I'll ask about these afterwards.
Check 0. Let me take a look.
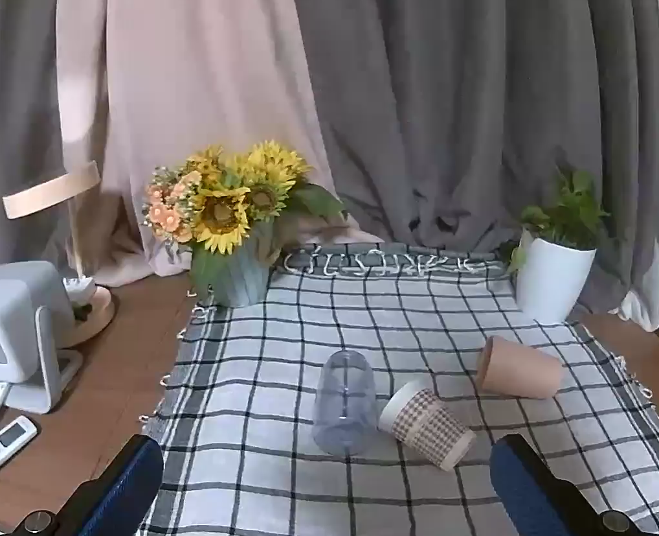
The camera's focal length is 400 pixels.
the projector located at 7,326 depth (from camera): 370 mm
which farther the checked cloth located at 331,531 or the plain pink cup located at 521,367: the plain pink cup
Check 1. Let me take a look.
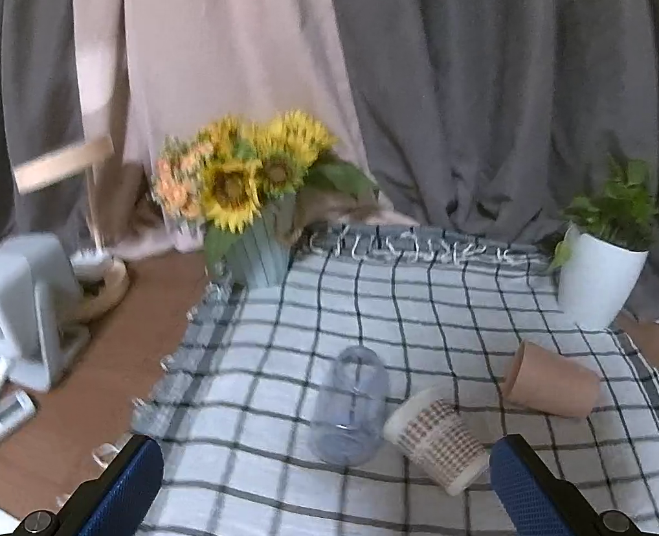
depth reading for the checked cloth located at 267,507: 319 mm
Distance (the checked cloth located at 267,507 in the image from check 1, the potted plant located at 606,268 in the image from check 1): 545 mm
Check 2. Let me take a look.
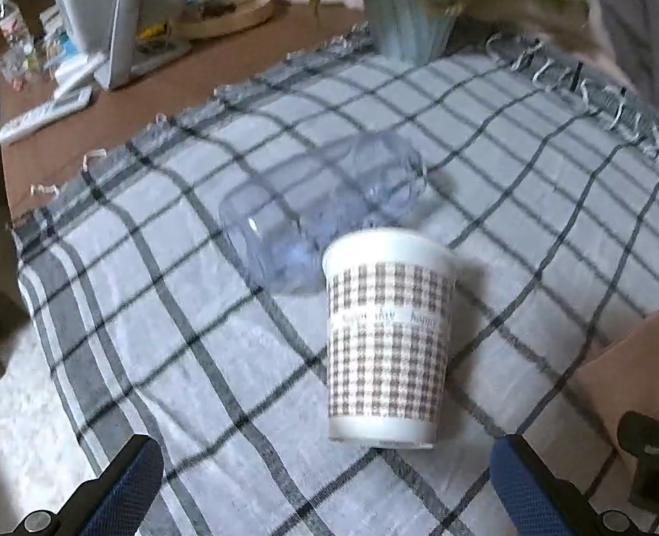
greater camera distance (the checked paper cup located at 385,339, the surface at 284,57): the surface at 284,57
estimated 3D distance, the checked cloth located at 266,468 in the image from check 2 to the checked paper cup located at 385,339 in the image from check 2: 95 mm
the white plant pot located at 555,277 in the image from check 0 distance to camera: 595 mm
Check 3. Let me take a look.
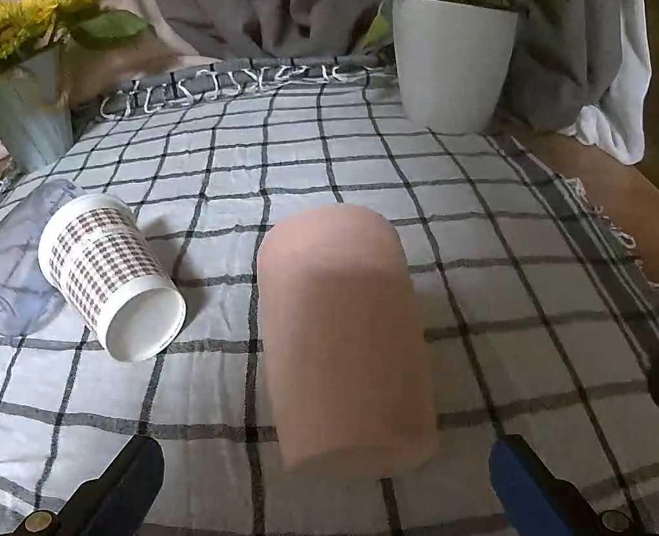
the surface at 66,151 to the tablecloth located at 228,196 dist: 354 mm
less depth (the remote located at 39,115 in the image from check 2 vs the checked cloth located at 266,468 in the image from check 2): the checked cloth
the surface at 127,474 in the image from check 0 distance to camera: 83 mm
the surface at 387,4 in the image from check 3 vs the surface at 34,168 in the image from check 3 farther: the surface at 34,168 in the image from check 3
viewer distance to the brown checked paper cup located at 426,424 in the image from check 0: 381 mm
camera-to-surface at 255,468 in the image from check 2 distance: 187 mm
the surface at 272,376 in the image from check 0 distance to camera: 524 mm
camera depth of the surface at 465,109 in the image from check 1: 589 mm
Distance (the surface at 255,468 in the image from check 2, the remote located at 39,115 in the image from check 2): 557 mm
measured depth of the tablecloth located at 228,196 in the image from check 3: 328 mm
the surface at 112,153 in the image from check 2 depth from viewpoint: 360 mm
